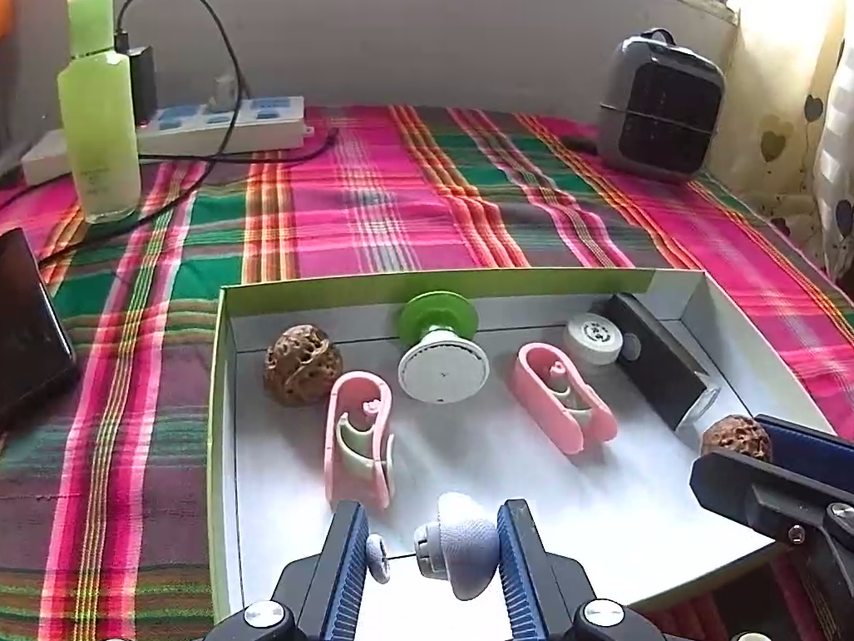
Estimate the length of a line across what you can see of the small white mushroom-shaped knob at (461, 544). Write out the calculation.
Physical size ≈ 1.9 cm
Opposite edges: (437, 580), (485, 510)
Size in the image = √((485 - 437)² + (580 - 510)²) = 85 px
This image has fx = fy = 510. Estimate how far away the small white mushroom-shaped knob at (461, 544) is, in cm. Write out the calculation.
Depth = focal length · physical size / size in the image = 510 · 1.9 / 85 = 11.4 cm
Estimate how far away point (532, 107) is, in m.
0.579
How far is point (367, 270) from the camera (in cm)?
26.1
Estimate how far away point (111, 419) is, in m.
0.178
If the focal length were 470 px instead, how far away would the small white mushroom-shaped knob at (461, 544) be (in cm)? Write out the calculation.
Depth = focal length · physical size / size in the image = 470 · 1.9 / 85 = 10.5 cm
